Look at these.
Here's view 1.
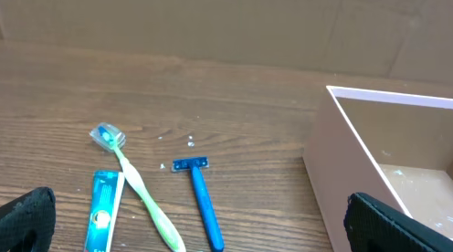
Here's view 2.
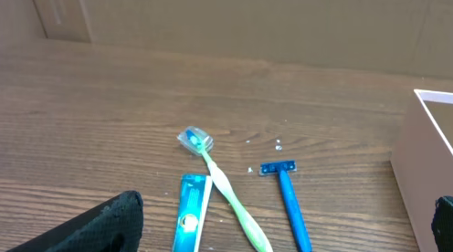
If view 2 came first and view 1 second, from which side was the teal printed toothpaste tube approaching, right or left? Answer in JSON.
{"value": "right"}
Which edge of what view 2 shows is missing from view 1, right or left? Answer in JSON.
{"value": "left"}
